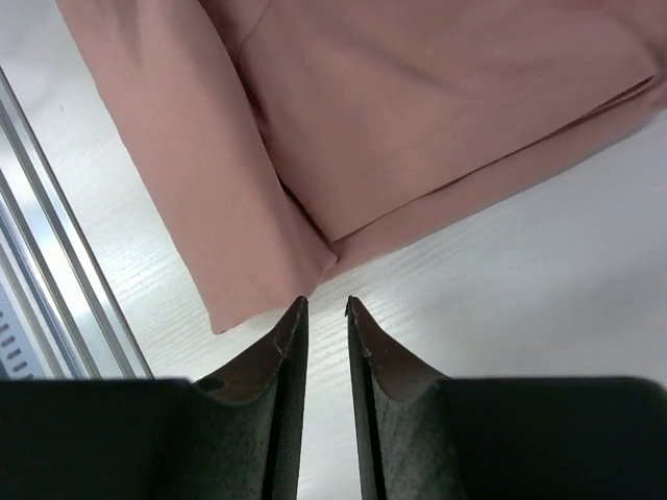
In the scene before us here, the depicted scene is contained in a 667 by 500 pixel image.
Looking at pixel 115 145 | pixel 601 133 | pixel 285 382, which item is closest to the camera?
pixel 285 382

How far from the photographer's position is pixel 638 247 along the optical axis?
0.633ft

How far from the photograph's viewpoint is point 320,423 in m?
0.25

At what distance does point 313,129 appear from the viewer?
22.6 centimetres

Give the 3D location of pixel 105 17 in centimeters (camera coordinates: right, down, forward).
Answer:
(-12.4, -12.8, 22.1)

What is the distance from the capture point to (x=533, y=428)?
32mm

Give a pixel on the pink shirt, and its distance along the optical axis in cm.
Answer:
(417, 126), 21.4 cm

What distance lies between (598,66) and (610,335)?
13.0cm

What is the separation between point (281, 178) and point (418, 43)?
102mm

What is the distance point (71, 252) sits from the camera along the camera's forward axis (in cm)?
29.5

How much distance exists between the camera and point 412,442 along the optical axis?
5.3 cm

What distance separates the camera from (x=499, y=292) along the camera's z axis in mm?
214

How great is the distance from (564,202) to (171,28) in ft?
0.69

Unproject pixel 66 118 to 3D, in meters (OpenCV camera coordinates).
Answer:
(-0.187, -0.094, 0.284)

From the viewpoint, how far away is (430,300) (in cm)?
22.5

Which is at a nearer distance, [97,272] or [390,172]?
[390,172]

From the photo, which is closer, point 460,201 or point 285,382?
point 285,382

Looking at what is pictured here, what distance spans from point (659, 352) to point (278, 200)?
20.0cm
